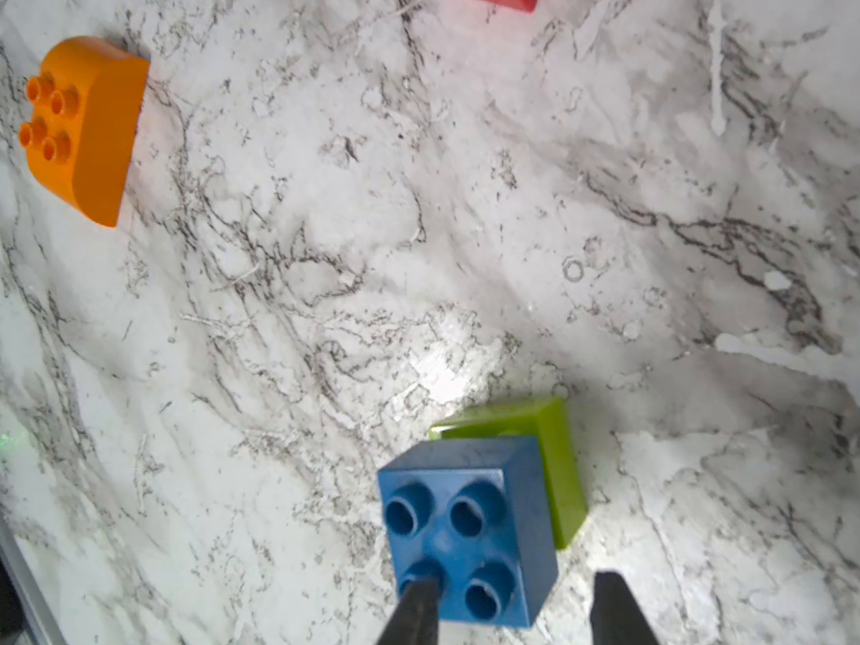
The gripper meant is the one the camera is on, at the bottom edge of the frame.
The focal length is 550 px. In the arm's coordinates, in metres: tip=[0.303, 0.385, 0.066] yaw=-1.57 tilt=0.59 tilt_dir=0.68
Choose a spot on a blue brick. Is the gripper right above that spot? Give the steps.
Blue brick: pixel (467, 507)
Going straight down, the gripper lands at: (557, 554)
Offset right in the image ~ -0.015 m
Offset up in the image ~ 0.011 m
Image right, in the arm's axes = (cos(yaw), sin(yaw)) = (cos(-1.57), sin(-1.57)) = (0.001, -1.000)
Image up, in the arm's axes = (-sin(yaw), cos(yaw)) = (1.000, 0.001)
Move = offset right * image right + offset up * image up = -0.015 * (0.001, -1.000) + 0.011 * (1.000, 0.001) = (0.011, 0.015) m
Target = tip + move = (0.303, 0.385) + (0.011, 0.015) = (0.314, 0.400) m
Distance to move = sqrt(0.011**2 + 0.015**2) = 0.019 m
Lined up (within 0.02 m)? 0.019 < 0.02, so yes
